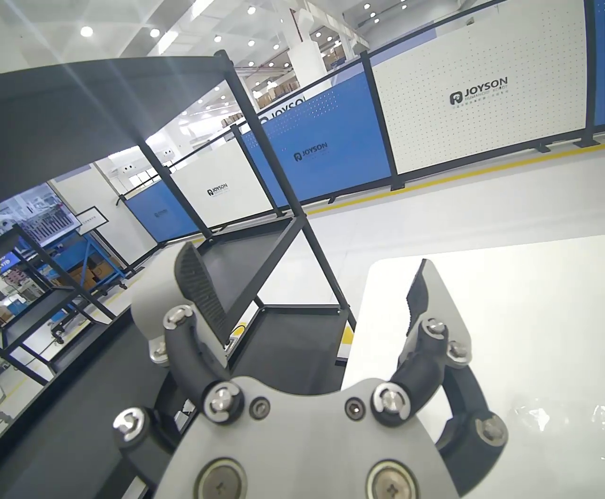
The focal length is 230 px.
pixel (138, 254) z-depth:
13 ft
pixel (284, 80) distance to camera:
14 ft
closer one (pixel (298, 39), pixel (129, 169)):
pixel (298, 39)
